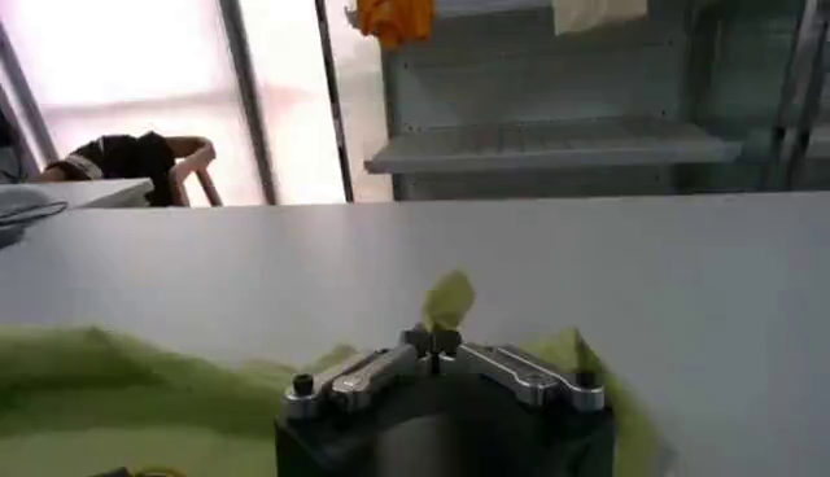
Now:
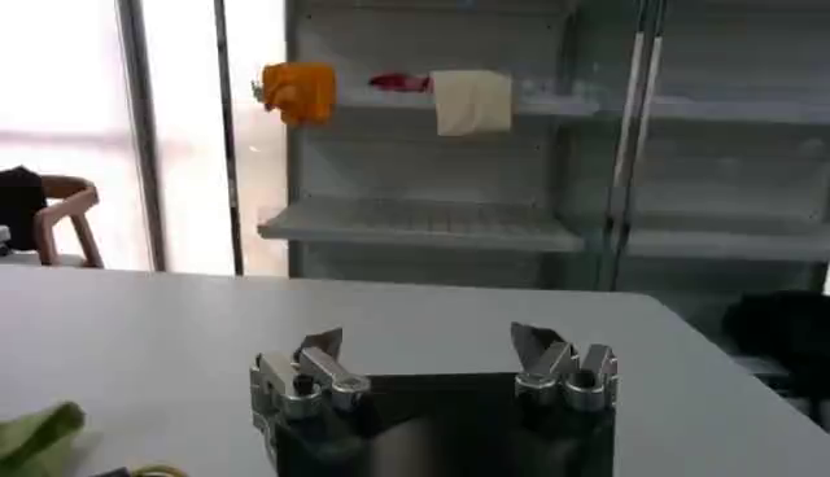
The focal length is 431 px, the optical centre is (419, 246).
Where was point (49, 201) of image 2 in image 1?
[177, 160]
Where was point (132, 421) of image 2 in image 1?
[291, 343]
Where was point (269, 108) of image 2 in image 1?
[365, 34]
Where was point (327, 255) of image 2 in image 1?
[432, 190]
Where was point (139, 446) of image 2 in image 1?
[303, 367]
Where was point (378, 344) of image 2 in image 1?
[534, 260]
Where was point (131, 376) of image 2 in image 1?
[280, 300]
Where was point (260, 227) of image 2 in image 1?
[365, 162]
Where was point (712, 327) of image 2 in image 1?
out of view
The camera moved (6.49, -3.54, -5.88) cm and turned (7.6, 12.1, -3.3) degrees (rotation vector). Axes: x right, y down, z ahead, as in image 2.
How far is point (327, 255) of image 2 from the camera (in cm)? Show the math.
In image 1: (432, 190)
Lens distortion: small
Corrected for the turn = (432, 190) rotated by (-7.6, -12.1, 3.3) degrees = (342, 245)
Shift in x = 342 - 327 = 15 px
Pixels from centre = 342 - 419 = -77 px
Depth = (focal length × move right - pixels from centre × move ahead) / shift = (431 × 6.49 - (-77) × (-5.88)) / 15 = (2797.19 - 452.76) / 15 = 2344.43 / 15 = 156.3 cm
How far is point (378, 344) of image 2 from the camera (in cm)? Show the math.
In image 1: (534, 260)
Lens distortion: small
Corrected for the turn = (534, 260) rotated by (-7.6, -12.1, 3.3) degrees = (439, 321)
Shift in x = 439 - 378 = 61 px
Pixels from centre = 439 - 419 = 20 px
Depth = (focal length × move right - pixels from centre × move ahead) / shift = (431 × 6.49 - 20 × (-5.88)) / 61 = (2797.19 - (-117.6)) / 61 = 2914.79 / 61 = 47.8 cm
